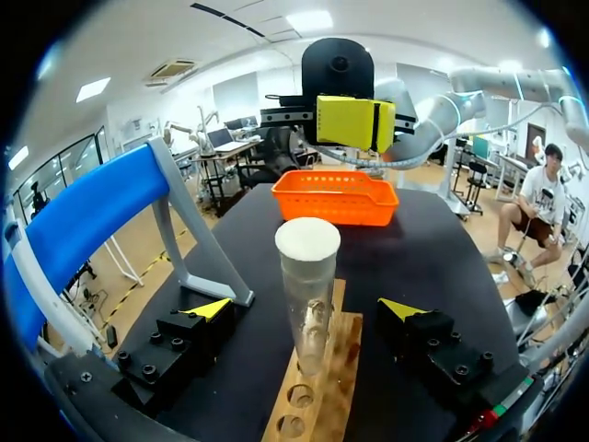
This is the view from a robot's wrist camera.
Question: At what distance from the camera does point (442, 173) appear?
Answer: 296.7 centimeters.

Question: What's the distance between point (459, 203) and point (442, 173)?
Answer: 161.8 centimeters.

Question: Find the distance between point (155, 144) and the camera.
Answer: 16.3 centimeters.

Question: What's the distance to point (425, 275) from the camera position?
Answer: 30.3 centimeters.

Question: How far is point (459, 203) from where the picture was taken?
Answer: 179.1 centimeters.

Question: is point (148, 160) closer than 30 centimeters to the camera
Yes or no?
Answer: Yes.

